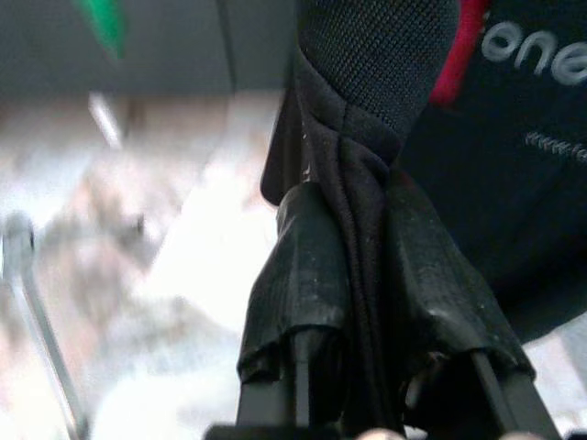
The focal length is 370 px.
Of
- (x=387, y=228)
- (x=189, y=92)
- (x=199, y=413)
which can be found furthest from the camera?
(x=189, y=92)

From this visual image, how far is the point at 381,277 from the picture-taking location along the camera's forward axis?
0.201 feet

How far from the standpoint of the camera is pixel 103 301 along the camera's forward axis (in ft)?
2.702

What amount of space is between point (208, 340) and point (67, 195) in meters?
0.571

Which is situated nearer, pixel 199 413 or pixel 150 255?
pixel 199 413

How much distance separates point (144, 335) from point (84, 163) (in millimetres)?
553

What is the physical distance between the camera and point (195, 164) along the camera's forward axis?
1.028m

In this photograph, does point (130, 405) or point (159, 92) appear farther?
point (159, 92)

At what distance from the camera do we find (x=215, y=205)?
0.949 meters

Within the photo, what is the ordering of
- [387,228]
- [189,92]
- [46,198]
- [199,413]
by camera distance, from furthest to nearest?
[46,198]
[189,92]
[199,413]
[387,228]

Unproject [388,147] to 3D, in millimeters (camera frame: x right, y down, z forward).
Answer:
(20, -15, 78)

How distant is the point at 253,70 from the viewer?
802 millimetres

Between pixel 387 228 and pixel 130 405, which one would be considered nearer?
pixel 387 228

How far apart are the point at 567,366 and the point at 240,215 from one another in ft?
2.440

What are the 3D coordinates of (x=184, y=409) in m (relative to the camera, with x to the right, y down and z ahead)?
(-0.199, 0.355, 0.691)

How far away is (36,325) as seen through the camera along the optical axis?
57.2 cm

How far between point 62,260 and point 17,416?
32.6 centimetres

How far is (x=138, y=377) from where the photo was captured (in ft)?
2.393

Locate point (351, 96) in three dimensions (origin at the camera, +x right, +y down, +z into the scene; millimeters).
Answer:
(12, -25, 76)

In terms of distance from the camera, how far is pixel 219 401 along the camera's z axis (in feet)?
2.283

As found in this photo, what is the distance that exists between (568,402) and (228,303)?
2.182 feet

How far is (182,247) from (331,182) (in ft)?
2.835

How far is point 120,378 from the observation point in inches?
28.74
